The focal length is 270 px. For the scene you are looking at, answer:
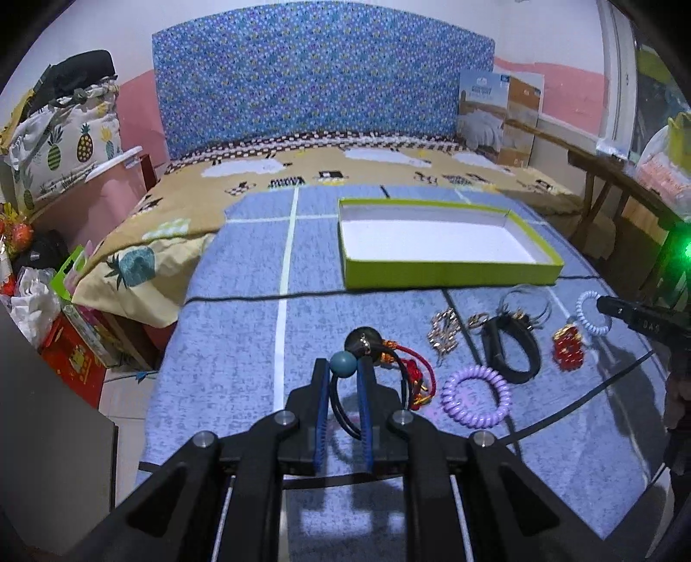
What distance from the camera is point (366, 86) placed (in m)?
1.071

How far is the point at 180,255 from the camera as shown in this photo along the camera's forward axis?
473 mm

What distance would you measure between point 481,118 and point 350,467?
5.162ft

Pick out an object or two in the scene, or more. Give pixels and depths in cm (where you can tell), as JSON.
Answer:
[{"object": "blue patterned headboard", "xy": [324, 78], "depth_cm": 100.9}, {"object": "green box", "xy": [449, 274], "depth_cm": 24.4}, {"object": "teal bead", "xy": [343, 364], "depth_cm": 12.3}, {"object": "black band", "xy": [511, 354]}, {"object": "dark round charm", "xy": [362, 340], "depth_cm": 13.3}, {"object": "red cord bracelet", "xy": [414, 372]}]

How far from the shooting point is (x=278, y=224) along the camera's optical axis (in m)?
0.352

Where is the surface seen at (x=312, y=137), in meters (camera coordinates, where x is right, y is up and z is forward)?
(-0.150, 0.812, 1.172)

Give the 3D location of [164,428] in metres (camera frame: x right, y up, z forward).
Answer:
(-0.123, -0.091, 0.137)

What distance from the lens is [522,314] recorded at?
8.38 inches

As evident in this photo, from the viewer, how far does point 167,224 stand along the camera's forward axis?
1.621ft

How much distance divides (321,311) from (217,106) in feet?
4.529

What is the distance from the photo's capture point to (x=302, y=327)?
0.706 ft

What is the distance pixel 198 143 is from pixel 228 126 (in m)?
0.182

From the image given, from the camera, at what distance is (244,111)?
3.429 ft

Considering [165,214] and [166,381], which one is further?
[165,214]

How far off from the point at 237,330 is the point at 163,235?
41.9 cm

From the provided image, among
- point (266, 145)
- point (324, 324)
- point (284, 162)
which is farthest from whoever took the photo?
point (266, 145)

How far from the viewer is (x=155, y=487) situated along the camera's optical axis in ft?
0.133

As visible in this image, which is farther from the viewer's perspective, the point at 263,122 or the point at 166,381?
the point at 263,122
